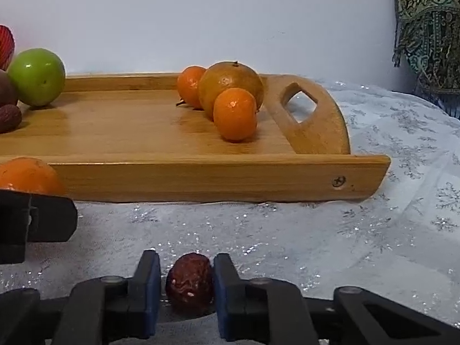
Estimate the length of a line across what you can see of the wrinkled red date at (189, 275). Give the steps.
Real span ≈ 2.1 cm
Endpoints: (189, 253), (189, 316)
Span in the image = 316 - 253 = 63 px
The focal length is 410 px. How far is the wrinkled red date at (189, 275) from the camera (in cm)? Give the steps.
Distance = focal length * real span / span in the image = 410 * 2.1 / 63 = 13.7 cm
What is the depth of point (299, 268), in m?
0.177
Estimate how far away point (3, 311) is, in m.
0.076
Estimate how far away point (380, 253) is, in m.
0.182
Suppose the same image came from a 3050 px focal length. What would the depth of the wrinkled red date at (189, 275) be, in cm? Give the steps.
Distance = focal length * real span / span in the image = 3050 * 2.1 / 63 = 101.7 cm
